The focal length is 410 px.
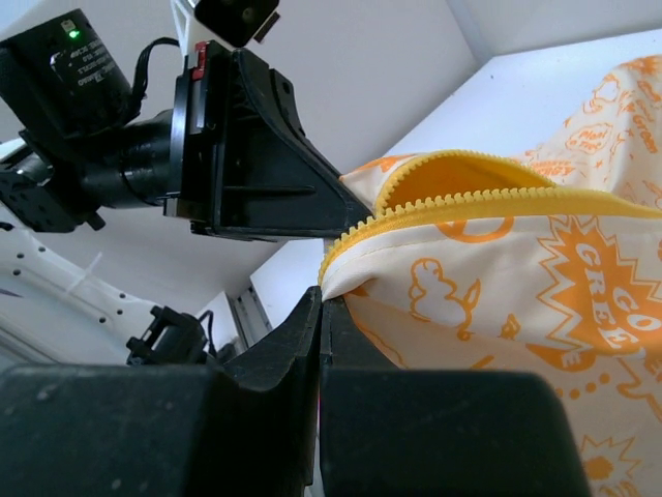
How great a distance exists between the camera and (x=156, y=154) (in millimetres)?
239

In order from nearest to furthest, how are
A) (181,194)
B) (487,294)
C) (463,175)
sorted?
(487,294) → (463,175) → (181,194)

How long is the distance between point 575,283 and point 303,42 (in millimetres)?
740

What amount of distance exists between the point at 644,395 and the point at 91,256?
805 mm

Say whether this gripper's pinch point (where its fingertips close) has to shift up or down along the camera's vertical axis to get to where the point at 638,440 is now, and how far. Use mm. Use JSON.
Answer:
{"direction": "down", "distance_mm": 50}

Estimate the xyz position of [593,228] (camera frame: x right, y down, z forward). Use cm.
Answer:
(9.3, -0.6, 14.7)

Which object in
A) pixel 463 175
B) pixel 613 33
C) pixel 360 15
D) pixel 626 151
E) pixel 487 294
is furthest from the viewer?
pixel 360 15

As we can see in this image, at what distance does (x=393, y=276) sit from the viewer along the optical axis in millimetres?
131

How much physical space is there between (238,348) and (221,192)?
467 millimetres

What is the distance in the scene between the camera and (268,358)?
8.3 cm

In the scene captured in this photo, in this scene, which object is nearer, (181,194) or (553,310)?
(553,310)

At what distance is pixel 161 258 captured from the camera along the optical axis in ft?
2.526

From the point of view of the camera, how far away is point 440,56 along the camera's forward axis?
0.854 meters

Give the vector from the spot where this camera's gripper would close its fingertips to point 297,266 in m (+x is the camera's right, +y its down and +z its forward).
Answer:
(-0.070, 0.018, 0.573)

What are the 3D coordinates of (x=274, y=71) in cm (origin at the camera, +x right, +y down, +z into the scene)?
(-3.9, -10.3, 24.0)

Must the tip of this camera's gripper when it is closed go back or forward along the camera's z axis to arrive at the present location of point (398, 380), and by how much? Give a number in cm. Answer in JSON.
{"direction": "back", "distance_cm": 11.6}

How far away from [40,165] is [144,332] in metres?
0.258

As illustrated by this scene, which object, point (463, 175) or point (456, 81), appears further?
point (456, 81)

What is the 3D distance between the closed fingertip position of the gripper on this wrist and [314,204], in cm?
7.0

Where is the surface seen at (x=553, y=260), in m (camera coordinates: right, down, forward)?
(0.073, 0.005, 0.139)

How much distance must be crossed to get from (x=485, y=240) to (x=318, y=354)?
0.074 metres

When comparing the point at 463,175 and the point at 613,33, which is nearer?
the point at 463,175

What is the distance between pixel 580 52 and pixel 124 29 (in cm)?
73.1

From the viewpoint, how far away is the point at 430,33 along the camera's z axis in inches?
32.78

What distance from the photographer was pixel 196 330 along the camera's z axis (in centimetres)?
51.5

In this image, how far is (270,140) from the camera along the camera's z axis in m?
0.218

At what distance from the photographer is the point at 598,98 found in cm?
38.9
